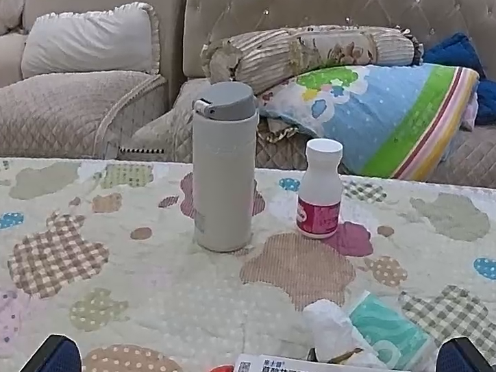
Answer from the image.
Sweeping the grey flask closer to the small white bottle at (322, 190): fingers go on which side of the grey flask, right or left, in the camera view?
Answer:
left
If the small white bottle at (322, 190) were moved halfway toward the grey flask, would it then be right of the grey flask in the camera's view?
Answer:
yes
